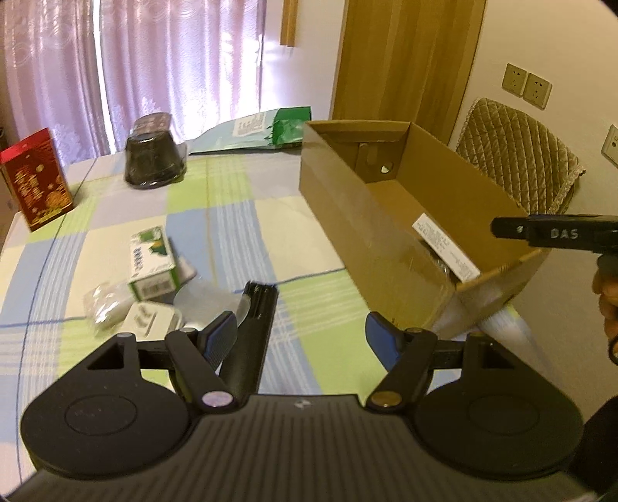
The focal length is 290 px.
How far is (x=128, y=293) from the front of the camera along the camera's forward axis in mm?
282

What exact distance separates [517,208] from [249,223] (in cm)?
38.0

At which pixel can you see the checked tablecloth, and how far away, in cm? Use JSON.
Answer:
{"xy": [232, 216], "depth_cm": 42.7}

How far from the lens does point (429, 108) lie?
781mm

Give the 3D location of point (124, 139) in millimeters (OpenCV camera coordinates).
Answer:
(-921, -549, 1208)

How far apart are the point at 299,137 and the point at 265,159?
8.5 centimetres

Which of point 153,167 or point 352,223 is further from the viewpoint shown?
point 153,167

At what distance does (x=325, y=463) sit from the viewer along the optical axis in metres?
0.04

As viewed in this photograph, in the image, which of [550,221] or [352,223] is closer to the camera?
[550,221]

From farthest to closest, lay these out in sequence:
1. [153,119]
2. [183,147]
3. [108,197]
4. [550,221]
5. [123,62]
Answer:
[123,62], [183,147], [153,119], [108,197], [550,221]

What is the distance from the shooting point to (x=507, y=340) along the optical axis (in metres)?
0.30

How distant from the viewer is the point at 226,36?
106.1 centimetres

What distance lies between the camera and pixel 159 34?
941 mm

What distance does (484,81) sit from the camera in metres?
0.68

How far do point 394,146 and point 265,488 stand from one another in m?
0.53

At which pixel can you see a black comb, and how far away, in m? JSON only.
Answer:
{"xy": [251, 340], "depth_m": 0.279}

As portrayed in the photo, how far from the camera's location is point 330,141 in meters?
0.44

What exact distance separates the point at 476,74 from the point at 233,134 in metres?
0.80

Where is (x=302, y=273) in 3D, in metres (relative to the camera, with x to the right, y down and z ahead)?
(0.000, 0.034, 0.363)
